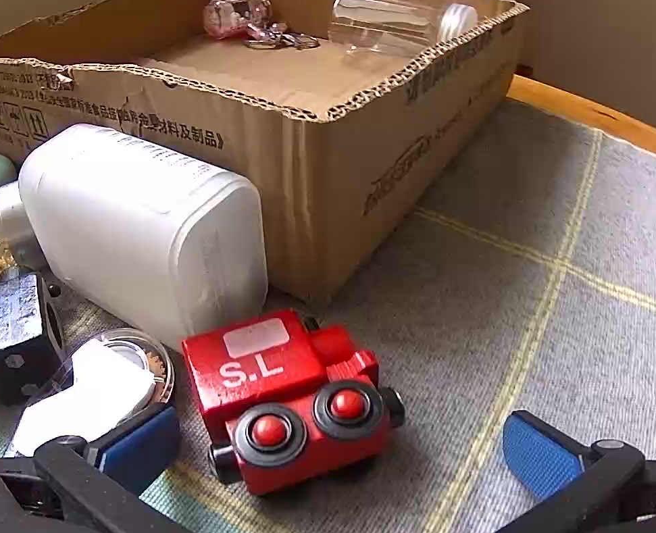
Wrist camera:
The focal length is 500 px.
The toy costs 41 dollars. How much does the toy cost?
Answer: The toy costs 41 dollars.
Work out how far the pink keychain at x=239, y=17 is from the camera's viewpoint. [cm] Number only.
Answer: 35.9
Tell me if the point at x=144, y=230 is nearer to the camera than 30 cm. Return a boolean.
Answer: True
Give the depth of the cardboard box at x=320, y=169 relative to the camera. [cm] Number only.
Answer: 14.1
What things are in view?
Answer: A cardboard box, a red toy, a white container, a black die, a clear jar and a cloth
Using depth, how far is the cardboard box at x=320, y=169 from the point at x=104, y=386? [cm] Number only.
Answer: 8.9
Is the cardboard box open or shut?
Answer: Open
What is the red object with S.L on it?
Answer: A toy train engine
